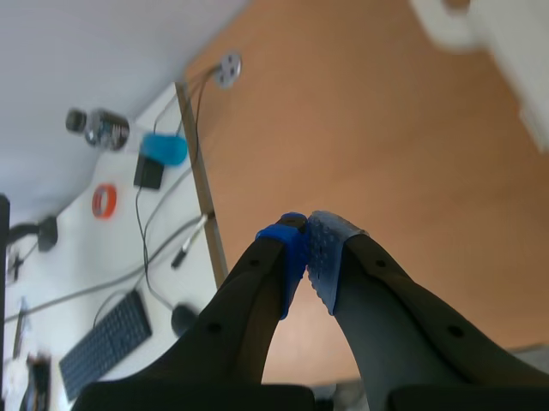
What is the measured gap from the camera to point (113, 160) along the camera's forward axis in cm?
87.4

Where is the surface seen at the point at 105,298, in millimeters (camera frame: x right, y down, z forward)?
(-428, 217, 835)

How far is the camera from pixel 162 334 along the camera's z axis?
2.259 feet

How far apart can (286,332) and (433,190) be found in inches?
11.63

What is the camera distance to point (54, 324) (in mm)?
1009

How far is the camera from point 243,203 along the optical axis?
0.599 m

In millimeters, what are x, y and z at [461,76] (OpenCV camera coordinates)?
(219, -162, 399)

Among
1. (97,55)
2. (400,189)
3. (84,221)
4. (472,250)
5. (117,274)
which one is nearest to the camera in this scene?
(472,250)

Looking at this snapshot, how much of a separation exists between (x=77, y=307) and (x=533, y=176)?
3.436 ft

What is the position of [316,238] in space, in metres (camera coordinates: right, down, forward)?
(0.014, 0.009, 0.118)

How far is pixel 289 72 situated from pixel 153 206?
1.348ft

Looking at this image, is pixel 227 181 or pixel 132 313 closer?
pixel 227 181

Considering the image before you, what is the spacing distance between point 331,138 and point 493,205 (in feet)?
0.754

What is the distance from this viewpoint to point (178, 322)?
626 mm

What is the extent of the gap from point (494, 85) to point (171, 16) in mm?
596

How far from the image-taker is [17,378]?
1.082m

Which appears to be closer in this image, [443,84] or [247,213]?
[443,84]

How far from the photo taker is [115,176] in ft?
2.821

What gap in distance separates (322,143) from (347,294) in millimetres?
434

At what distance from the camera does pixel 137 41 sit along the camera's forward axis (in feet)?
2.283

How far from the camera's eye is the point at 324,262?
112 mm

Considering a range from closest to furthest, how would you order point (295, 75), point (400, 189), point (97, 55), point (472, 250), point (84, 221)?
point (472, 250) < point (400, 189) < point (295, 75) < point (97, 55) < point (84, 221)

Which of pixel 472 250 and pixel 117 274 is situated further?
pixel 117 274
